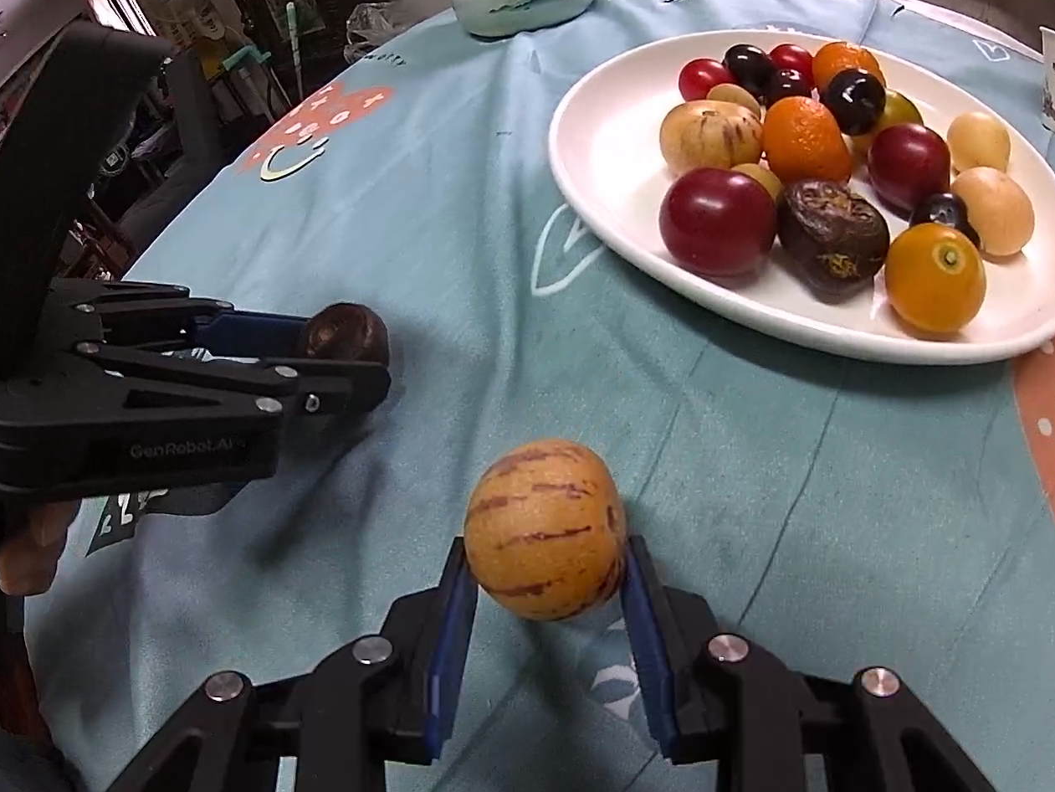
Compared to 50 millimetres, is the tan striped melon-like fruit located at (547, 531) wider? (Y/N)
N.
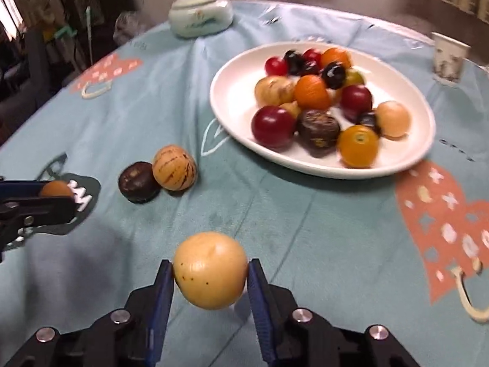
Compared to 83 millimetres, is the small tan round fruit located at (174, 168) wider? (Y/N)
N.
